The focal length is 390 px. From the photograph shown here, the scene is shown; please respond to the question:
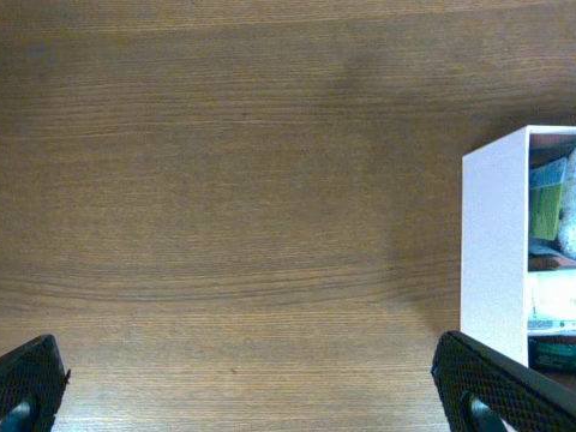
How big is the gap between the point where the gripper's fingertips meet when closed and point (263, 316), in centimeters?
27.3

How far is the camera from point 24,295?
354mm

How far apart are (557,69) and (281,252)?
0.315 meters

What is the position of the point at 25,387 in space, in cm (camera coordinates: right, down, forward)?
(-5.4, 3.6, 7.6)

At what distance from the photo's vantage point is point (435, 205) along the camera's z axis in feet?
1.231

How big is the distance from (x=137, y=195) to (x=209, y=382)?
0.620 feet

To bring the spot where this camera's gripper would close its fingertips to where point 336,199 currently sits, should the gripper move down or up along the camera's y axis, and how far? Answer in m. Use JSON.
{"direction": "up", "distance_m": 0.049}

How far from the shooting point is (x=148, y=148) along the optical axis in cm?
37.1

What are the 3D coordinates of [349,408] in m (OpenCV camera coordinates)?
(0.055, 0.174, 0.356)

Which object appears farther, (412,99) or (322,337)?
(412,99)

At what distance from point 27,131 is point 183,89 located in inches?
6.45

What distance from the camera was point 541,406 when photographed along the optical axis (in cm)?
6.6

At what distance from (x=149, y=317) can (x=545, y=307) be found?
1.128 ft

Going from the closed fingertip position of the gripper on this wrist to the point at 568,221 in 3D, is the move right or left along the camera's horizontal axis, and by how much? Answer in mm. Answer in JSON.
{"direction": "right", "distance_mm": 192}

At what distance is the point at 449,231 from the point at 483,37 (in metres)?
0.192

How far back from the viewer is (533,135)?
0.293 metres

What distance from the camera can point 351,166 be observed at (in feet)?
1.234

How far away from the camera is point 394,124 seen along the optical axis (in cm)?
38.1

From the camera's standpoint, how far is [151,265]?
14.21 inches

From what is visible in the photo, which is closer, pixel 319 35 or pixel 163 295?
pixel 163 295

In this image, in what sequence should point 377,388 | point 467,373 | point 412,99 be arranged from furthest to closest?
point 412,99
point 377,388
point 467,373

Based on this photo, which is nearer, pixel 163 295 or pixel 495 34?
pixel 163 295

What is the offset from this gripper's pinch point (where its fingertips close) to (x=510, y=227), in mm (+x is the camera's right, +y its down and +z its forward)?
(170, -26, 201)

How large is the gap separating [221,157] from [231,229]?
0.231 ft

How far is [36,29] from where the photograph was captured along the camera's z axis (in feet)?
1.245

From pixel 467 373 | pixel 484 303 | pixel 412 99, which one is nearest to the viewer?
pixel 467 373

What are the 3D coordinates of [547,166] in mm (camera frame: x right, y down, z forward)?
(189, -36, 300)
